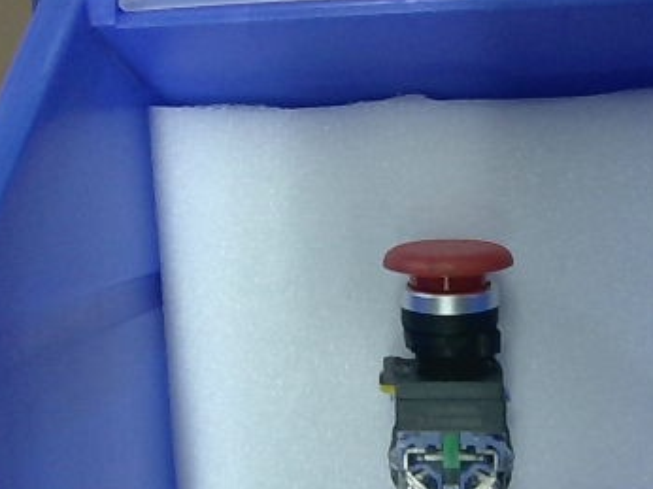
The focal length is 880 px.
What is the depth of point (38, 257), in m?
0.21
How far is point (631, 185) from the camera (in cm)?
27.2
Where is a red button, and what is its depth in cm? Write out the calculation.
Pixel: (440, 267)
Edge pixels: (385, 267), (508, 267)
Span in the image = 508 - 385 = 123 px
Real span ≈ 3.5 cm
Distance from the camera = focal length × real span / span in the image = 880 × 3.5 / 123 = 25.0 cm
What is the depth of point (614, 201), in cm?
27.3
